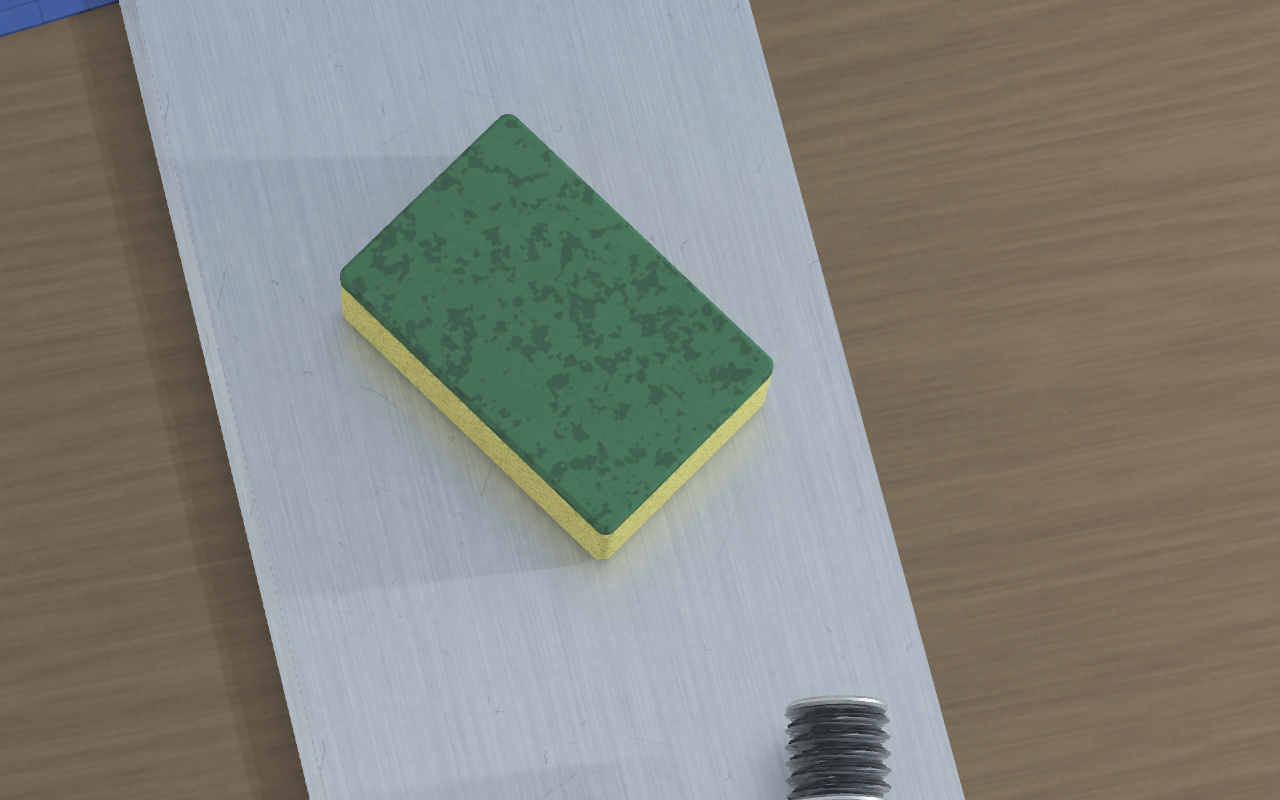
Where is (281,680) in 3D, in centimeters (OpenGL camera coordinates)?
(-10.7, -8.3, -146.2)

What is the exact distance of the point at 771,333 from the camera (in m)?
1.25

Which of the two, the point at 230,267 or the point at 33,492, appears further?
the point at 33,492

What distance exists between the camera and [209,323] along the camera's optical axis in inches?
58.54

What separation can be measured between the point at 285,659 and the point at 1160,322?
287 millimetres

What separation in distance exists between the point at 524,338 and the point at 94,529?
0.31m

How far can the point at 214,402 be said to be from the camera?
1489 mm

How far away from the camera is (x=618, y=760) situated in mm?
1216

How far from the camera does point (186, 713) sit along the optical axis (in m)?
1.47

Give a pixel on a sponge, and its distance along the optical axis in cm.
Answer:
[554,336], 120.5 cm

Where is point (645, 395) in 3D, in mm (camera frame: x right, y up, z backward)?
(1, 1, -1203)

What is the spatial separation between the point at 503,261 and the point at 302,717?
288 mm

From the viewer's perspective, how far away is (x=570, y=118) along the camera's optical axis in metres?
1.26

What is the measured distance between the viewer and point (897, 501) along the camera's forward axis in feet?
4.89

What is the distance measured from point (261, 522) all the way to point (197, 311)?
269mm

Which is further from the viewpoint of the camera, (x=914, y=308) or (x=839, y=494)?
(x=914, y=308)

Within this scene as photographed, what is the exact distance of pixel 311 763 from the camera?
1.46 meters
